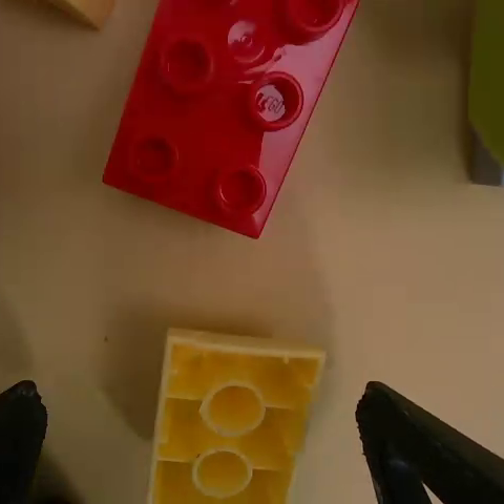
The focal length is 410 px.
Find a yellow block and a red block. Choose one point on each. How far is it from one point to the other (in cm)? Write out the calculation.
Yellow block: pixel (230, 421), depth ≈ 8.9 cm
Red block: pixel (230, 99), depth ≈ 7.4 cm
Gap in the image plane ≈ 6.4 cm
Depth gap = 8.9 − 7.4 = 1.5 cm
Straight-line distance = √(gap in the image plane² + depth gap²) = √(6.4² + 1.5²) = 6.6 cm
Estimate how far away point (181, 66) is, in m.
0.072
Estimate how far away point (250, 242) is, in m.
0.100
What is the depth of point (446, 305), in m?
0.107
